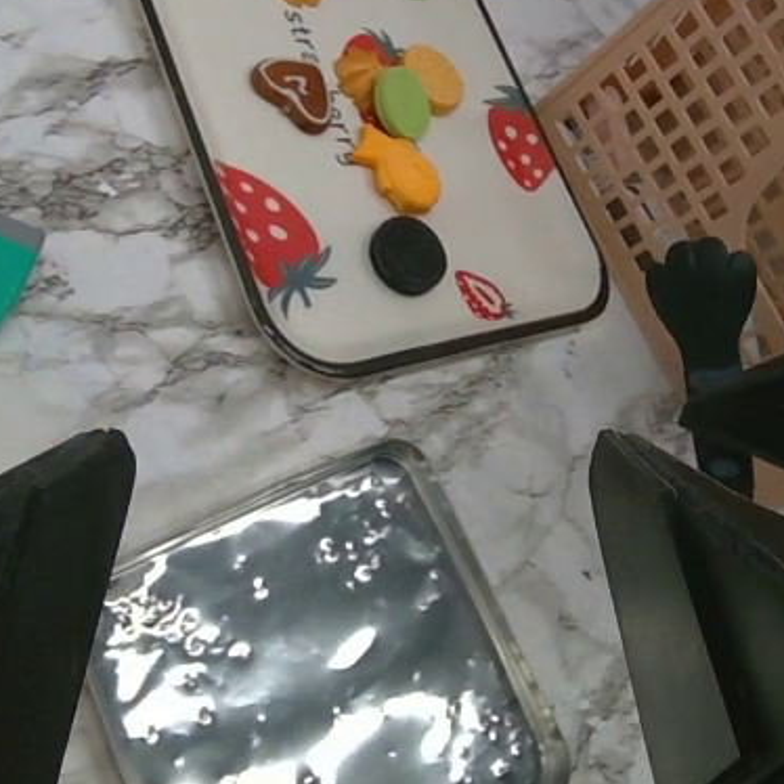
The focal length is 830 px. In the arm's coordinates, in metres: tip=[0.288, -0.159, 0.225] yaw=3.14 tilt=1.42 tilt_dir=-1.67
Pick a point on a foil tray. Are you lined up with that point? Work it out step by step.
Foil tray: pixel (328, 676)
Spot straight below the gripper: (67, 631)
Gap right in the image ≈ 0.110 m
Gap up in the image ≈ -0.008 m
Image right, in the arm's axes = (cos(yaw), sin(yaw)) = (cos(3.14), sin(3.14)) = (-1.000, 0.002)
Image up, in the arm's axes = (-sin(yaw), cos(yaw)) = (-0.002, -1.000)
Move = gap right × image right + gap up × image up = 0.110 × (-1.000, 0.002) + (-0.008) × (-0.002, -1.000) = (-0.110, 0.008) m
Target = tip + move = (0.288, -0.159) + (-0.110, 0.008) = (0.178, -0.151) m
Length of the move = √((-0.110)² + 0.008²) = 0.110 m
Lined up (within 0.02 m)? 0.110 ≥ 0.02, so no
